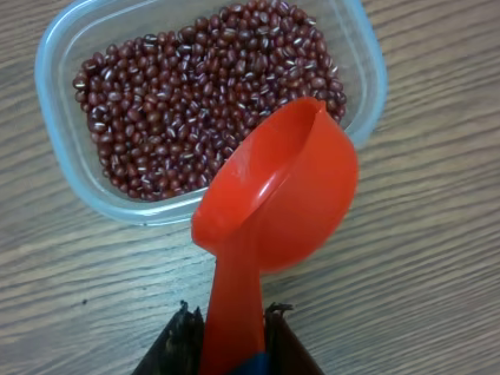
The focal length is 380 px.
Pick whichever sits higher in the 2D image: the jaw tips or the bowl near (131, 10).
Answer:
the bowl near (131, 10)
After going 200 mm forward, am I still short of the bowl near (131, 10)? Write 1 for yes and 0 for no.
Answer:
0
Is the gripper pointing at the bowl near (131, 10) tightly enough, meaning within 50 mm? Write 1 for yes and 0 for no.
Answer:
0
